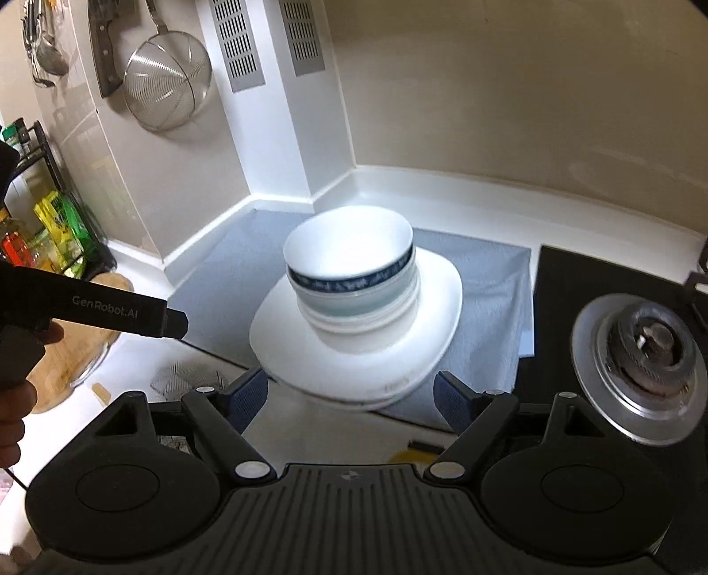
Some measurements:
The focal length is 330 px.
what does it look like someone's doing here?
it looks like a hand-held gripper is being used to handle or stack dishes on a kitchen counter.

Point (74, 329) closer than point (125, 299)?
no

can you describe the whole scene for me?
it's a kitchen counter with a stack of bowls sitting on white plates, on top of a grey-blue cloth or mat. there's a black stove with a round burner on the right, and a knife and a wire strainer hang on the wall at the left. black gripper jaws show at the bottom, and part of a hand and a black bar with writing on it are at the left edge.

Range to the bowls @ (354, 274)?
11.4 in

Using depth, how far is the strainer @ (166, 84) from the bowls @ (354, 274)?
17.6 in

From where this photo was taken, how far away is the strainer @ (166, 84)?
15.3 in

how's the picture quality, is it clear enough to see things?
yeah, it's fairly bright and clear enough to make out the main things, though a bit soft.

